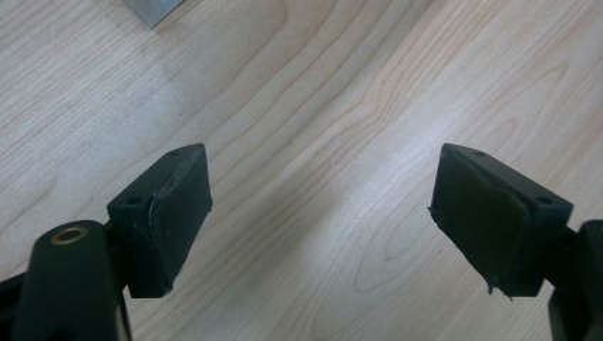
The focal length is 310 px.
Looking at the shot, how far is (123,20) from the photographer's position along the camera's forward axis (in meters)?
0.138

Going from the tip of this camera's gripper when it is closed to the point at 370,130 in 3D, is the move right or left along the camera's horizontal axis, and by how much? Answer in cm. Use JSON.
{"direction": "right", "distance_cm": 2.9}

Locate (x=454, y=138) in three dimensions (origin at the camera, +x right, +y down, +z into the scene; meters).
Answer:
(0.080, -0.017, 0.161)

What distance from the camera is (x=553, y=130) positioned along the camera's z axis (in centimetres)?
17.1

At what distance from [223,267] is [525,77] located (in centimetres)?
18.9

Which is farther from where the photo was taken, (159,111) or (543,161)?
(543,161)

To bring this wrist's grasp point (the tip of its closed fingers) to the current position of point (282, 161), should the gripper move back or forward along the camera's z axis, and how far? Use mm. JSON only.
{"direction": "forward", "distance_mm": 38}

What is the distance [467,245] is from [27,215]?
165 millimetres

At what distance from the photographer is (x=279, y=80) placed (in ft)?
0.485

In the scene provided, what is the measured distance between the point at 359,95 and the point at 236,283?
106 mm

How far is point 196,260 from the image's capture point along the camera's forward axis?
136mm

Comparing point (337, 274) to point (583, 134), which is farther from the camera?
point (583, 134)

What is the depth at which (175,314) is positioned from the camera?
0.436ft

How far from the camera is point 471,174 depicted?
84 mm

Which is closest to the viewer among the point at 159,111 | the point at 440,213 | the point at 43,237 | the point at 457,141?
the point at 43,237

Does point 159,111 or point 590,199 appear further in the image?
point 590,199

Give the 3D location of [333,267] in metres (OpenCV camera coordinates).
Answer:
(0.015, 0.046, 0.146)

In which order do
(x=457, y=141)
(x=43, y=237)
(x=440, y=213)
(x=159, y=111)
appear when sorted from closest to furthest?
1. (x=43, y=237)
2. (x=440, y=213)
3. (x=159, y=111)
4. (x=457, y=141)

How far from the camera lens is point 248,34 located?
0.482 feet

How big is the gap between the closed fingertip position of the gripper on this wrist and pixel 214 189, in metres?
0.056

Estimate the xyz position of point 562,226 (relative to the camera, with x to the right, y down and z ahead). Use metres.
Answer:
(0.057, 0.012, 0.067)

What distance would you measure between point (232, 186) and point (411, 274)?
0.097 meters

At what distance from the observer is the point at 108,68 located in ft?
0.445

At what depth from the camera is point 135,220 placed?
64mm

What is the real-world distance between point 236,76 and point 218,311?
0.353ft

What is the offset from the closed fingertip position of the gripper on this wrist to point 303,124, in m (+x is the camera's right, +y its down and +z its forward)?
(-0.004, -0.018, 0.041)

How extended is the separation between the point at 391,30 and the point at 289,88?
6.3 cm
